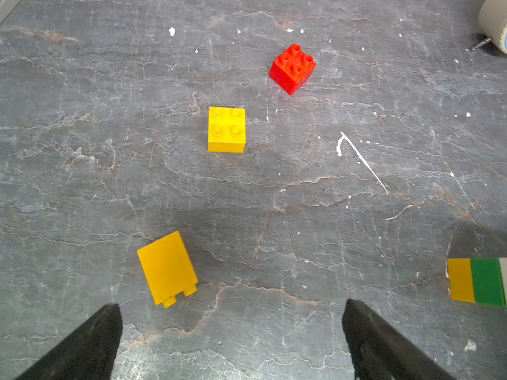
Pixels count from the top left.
Laterally, the yellow brick located at (x=225, y=119) lies away from the gripper tips by 0.6 centimetres to the left.
The distance separating the green brick located at (x=486, y=272) from the fingertips is 20.7 centimetres.
The forward offset of the yellow brick located at (x=225, y=119) from the gripper's fingertips along the tool axis is 14.1 centimetres.
